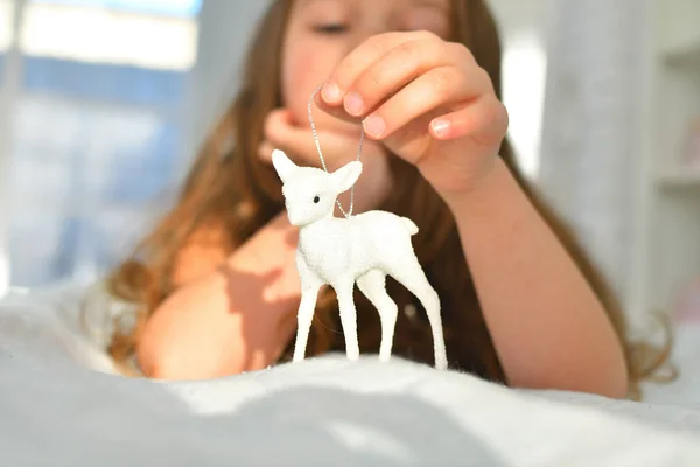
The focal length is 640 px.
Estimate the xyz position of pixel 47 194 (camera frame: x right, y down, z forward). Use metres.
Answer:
(-1.17, -0.15, 2.45)

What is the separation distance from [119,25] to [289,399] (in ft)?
8.37

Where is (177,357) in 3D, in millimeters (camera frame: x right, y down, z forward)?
(-135, 98, 500)

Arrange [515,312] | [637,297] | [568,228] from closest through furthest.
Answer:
[515,312] → [568,228] → [637,297]

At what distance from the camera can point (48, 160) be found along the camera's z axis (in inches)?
97.0

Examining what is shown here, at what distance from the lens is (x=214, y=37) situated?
8.14 feet

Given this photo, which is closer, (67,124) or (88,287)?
(88,287)

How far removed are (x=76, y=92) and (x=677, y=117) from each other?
7.03ft

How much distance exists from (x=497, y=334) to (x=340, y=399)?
0.75ft

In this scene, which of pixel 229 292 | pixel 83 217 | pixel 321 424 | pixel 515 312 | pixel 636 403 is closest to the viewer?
pixel 321 424

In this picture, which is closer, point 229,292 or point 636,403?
point 636,403

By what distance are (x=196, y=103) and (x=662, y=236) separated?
1813 millimetres

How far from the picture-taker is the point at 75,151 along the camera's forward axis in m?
2.49

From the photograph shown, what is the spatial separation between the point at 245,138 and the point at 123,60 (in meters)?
2.02

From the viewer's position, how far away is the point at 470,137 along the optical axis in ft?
1.22

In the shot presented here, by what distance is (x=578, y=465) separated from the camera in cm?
23

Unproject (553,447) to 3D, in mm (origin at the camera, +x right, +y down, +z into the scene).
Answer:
(75, 79, 234)

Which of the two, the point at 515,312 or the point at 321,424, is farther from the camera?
the point at 515,312

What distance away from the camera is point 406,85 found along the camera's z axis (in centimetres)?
35

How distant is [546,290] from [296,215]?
0.21m

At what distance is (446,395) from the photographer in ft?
0.86

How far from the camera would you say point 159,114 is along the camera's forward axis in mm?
2564

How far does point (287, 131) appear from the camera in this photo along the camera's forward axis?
569 mm
